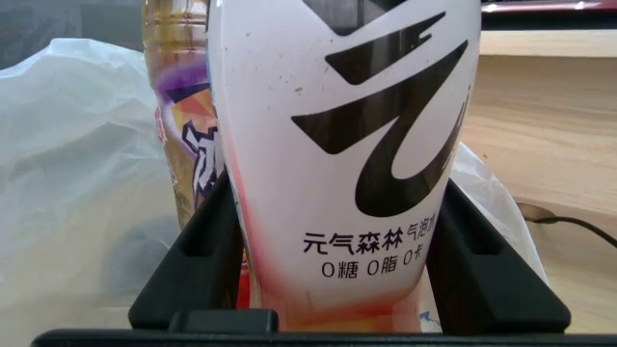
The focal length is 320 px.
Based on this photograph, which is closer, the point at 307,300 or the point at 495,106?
the point at 307,300

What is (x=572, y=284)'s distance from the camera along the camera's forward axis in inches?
9.89

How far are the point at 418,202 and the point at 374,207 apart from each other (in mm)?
13

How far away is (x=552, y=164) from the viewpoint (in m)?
0.357

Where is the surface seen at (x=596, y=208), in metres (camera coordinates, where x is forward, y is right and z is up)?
(0.354, 0.325, -0.039)

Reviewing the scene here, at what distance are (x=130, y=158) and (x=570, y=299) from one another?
334 mm

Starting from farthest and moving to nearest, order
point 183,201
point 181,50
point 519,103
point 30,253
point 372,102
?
point 519,103 → point 30,253 → point 183,201 → point 181,50 → point 372,102

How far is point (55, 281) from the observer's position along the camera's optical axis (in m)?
0.188

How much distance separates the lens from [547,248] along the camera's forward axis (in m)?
0.296

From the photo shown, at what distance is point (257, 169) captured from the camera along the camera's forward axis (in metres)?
0.071

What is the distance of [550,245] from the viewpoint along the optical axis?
299mm

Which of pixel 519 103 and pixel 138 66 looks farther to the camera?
pixel 519 103

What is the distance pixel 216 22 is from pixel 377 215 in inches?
2.14

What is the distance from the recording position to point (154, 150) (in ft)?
0.702

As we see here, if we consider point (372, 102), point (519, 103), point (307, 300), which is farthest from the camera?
point (519, 103)

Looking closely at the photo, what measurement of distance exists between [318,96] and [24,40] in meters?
0.498

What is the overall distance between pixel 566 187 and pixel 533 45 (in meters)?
0.210

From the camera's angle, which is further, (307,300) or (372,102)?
(307,300)

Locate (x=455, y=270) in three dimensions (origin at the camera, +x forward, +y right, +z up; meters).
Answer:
(0.083, 0.039, -0.026)

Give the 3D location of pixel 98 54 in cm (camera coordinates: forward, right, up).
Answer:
(15.5, -10.5, 6.0)

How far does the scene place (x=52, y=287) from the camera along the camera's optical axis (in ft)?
0.610

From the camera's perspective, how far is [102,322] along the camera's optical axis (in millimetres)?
188

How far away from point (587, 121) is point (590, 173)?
0.191 feet
